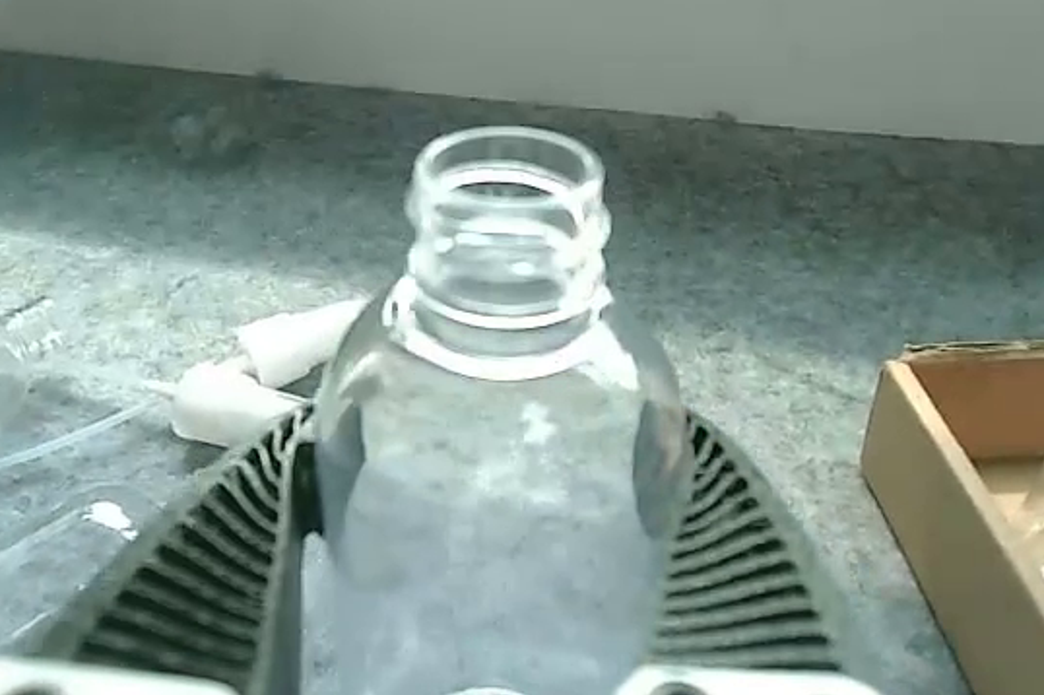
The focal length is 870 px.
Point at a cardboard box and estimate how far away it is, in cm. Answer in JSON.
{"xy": [996, 393], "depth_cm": 24.3}
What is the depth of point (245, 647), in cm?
8.2
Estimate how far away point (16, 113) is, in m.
0.469
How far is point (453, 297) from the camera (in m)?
0.099
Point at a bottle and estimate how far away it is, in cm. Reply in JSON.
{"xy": [505, 461], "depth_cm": 9.7}
